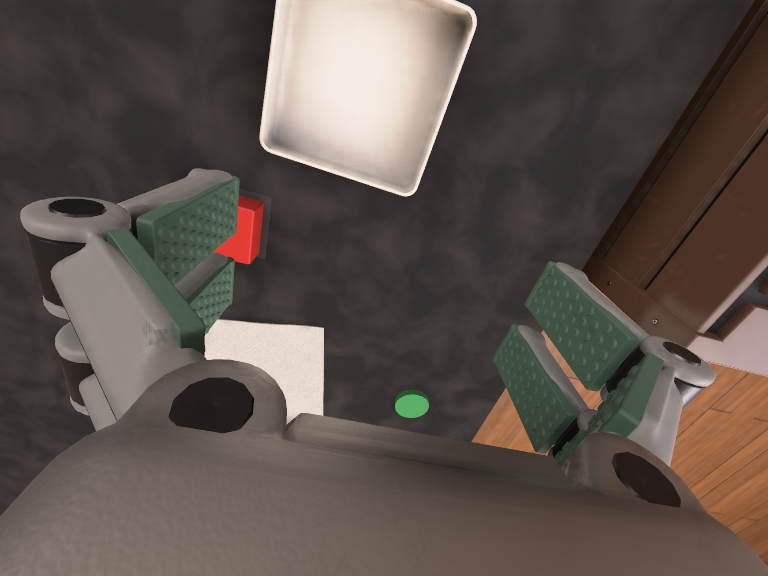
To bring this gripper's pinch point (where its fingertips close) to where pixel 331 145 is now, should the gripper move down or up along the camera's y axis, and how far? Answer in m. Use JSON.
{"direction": "up", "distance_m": 0.118}

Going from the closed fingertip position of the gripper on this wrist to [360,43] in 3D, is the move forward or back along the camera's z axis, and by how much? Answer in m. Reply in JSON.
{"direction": "forward", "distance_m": 0.119}

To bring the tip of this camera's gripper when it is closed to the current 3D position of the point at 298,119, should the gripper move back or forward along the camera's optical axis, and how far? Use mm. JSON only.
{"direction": "forward", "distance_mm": 144}

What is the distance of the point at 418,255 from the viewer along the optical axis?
0.336 meters

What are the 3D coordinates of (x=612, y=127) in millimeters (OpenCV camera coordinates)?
(190, -134, 278)

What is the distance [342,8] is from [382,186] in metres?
0.125

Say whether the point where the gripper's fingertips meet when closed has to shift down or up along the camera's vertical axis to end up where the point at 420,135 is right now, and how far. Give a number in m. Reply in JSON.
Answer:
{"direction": "up", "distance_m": 0.125}

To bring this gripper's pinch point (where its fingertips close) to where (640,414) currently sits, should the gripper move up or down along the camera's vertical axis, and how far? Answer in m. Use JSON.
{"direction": "down", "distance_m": 0.025}

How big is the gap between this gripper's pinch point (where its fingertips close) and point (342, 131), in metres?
0.199

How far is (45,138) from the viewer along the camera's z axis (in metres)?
0.284

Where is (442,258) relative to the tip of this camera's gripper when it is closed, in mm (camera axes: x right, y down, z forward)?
(59, -27, 209)

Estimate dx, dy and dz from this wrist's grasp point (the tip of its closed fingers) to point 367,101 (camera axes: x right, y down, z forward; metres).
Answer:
(-0.014, -0.147, 0.137)

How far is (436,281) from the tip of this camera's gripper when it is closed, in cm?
22.9

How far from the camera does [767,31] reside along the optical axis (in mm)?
292

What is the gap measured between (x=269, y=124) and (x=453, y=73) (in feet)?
0.476

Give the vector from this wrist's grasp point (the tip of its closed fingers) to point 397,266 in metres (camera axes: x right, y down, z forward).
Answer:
(0.013, -0.020, 0.214)

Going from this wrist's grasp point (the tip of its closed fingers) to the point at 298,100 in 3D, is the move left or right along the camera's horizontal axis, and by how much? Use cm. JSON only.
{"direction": "left", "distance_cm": 6.9}

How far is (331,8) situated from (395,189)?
0.435ft

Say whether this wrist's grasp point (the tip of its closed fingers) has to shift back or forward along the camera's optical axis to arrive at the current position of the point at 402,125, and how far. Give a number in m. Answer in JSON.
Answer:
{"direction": "forward", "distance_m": 0.146}

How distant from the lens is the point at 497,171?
11.64 inches
